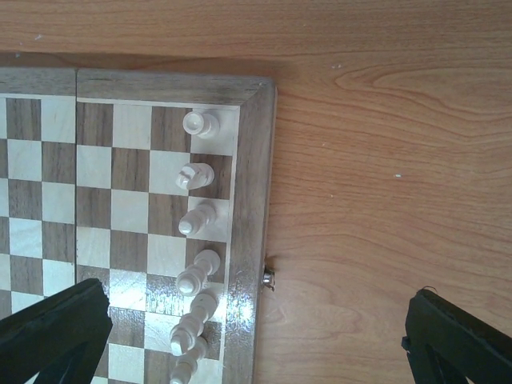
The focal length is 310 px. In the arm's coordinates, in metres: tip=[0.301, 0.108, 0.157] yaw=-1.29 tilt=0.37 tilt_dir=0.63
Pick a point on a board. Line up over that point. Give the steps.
Board: pixel (94, 150)
Where the gripper would land: (286, 217)
Gap right in the picture ≈ -0.138 m
Gap up in the picture ≈ 0.050 m
Picture right, in the arm's axes = (cos(yaw), sin(yaw)) = (cos(-1.29), sin(-1.29)) = (0.277, -0.961)
Picture up, in the arm's axes = (-sin(yaw), cos(yaw)) = (0.961, 0.277)
Move = gap right * picture right + gap up * picture up = -0.138 * (0.277, -0.961) + 0.050 * (0.961, 0.277) = (0.010, 0.146) m
New position = tip + move = (0.301, 0.108) + (0.010, 0.146) = (0.311, 0.254) m
Distance to move = sqrt(0.010^2 + 0.146^2) = 0.146 m
Lined up to begin with (within 0.02 m)? 0.146 >= 0.02, so no
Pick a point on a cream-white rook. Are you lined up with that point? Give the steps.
Cream-white rook: pixel (190, 280)
Where the gripper would land: (286, 217)
Gap right in the picture ≈ -0.051 m
Gap up in the picture ≈ -0.025 m
Picture right, in the arm's axes = (cos(yaw), sin(yaw)) = (cos(-1.29), sin(-1.29)) = (0.277, -0.961)
Picture up, in the arm's axes = (-sin(yaw), cos(yaw)) = (0.961, 0.277)
Move = gap right * picture right + gap up * picture up = -0.051 * (0.277, -0.961) + (-0.025) * (0.961, 0.277) = (-0.038, 0.042) m
New position = tip + move = (0.301, 0.108) + (-0.038, 0.042) = (0.263, 0.150) m
Distance to move = sqrt((-0.038)^2 + 0.042^2) = 0.057 m
Lined up (within 0.02 m)? 0.057 >= 0.02, so no
